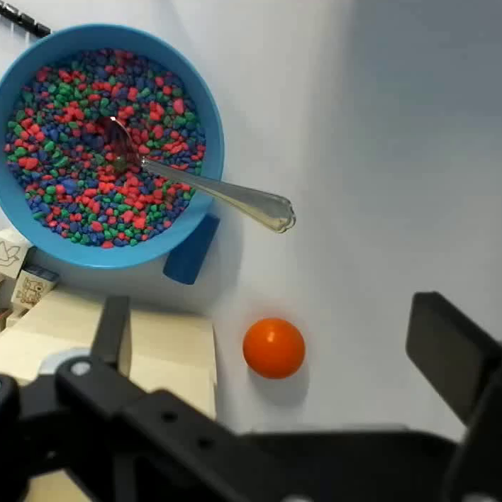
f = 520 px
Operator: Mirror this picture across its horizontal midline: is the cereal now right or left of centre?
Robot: Left.
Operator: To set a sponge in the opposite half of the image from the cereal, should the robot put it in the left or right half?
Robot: Right.
